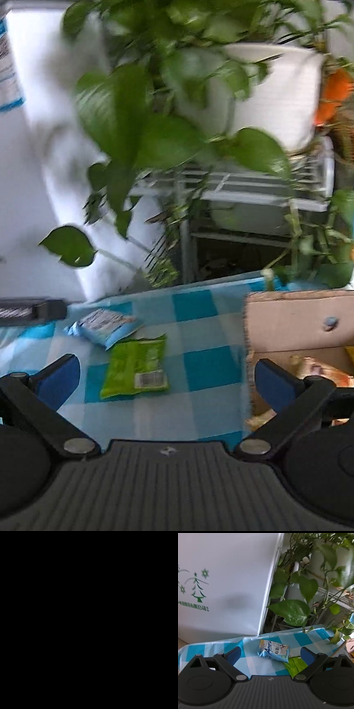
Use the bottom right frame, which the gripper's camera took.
The camera is separated from the white freezer located at (224, 580) by 0.193 m.
The light blue snack packet located at (274, 652) has a depth from the camera of 0.229 m.
The white freezer located at (224, 580) and the surface at (209, 557) are 0.068 m apart.
The blue-checked tablecloth located at (299, 639) lies at roughly 0.312 m from the camera.
The distance between the lens and the surface at (209, 557) is 0.158 m.
Of the surface at (291, 635) and the surface at (282, 582), the one sitting further away is the surface at (291, 635).
